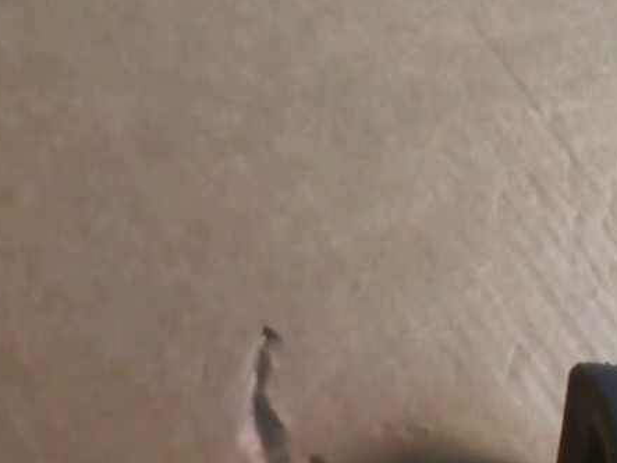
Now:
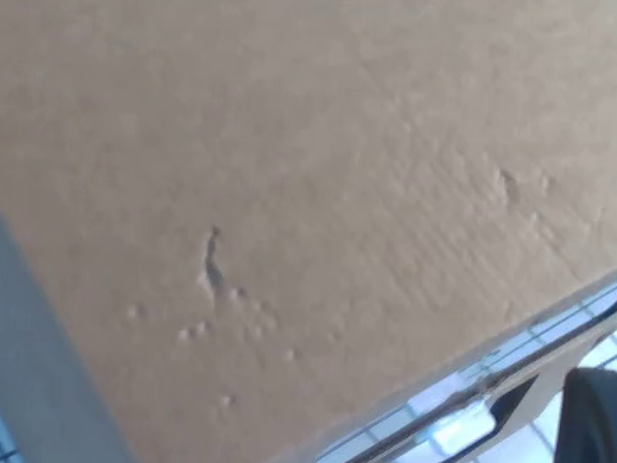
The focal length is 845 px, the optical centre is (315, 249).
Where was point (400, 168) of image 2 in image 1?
[561, 227]
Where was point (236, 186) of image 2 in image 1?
[304, 246]
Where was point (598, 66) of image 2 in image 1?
out of view
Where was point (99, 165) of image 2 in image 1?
[56, 191]
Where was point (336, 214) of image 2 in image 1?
[471, 307]
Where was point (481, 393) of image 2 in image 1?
out of view
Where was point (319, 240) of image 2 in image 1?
[448, 358]
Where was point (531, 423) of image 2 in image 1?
out of view
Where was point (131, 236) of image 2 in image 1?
[114, 341]
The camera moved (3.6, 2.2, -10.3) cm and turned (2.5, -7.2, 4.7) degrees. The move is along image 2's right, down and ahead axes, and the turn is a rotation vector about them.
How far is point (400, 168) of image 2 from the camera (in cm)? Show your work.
Same point in image 1: (561, 227)
Lens distortion: small
Without the rotation = (561, 227) rotated by (-2.5, 7.2, -4.7) degrees = (680, 238)
Shift in x = 680 - 400 = 280 px
Pixels from centre = 680 - 315 = 365 px
Depth = (focal length · move right - pixels from centre · move ahead) / shift = (845 · 3.6 - 365 · (-10.3)) / 280 = (3042 - (-3759.5)) / 280 = 6801.5 / 280 = 24.3 cm
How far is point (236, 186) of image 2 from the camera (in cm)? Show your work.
Same point in image 1: (304, 246)
Lens distortion: small
Without the rotation = (304, 246) rotated by (-2.5, 7.2, -4.7) degrees = (412, 280)
Shift in x = 412 - 236 = 176 px
Pixels from centre = 412 - 315 = 97 px
Depth = (focal length · move right - pixels from centre · move ahead) / shift = (845 · 3.6 - 97 · (-10.3)) / 176 = (3042 - (-999.1)) / 176 = 4041.1 / 176 = 23.0 cm
